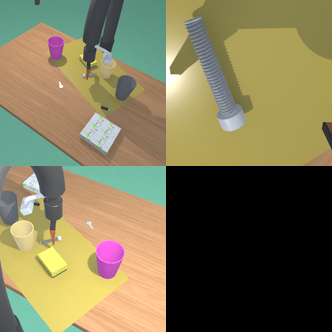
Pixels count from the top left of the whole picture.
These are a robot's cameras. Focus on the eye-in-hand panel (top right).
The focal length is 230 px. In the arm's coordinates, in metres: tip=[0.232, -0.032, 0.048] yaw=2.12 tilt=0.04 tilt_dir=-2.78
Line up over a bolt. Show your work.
Bolt: at (215, 76)
Where the gripper would land: (231, 92)
Gap right in the picture ≈ -0.010 m
Gap up in the picture ≈ 0.019 m
Picture right, in the arm's axes = (cos(yaw), sin(yaw)) = (cos(2.12), sin(2.12)) = (-0.522, 0.853)
Picture up, in the arm's axes = (-sin(yaw), cos(yaw)) = (-0.853, -0.522)
Move = gap right × picture right + gap up × picture up = -0.010 × (-0.522, 0.853) + 0.019 × (-0.853, -0.522) = (-0.011, -0.018) m
Target = tip + move = (0.232, -0.032) + (-0.011, -0.018) = (0.221, -0.050) m
Distance to move = √((-0.011)² + (-0.018)²) = 0.021 m
Lined up to begin with (within 0.02 m)? 0.021 ≥ 0.02, so no
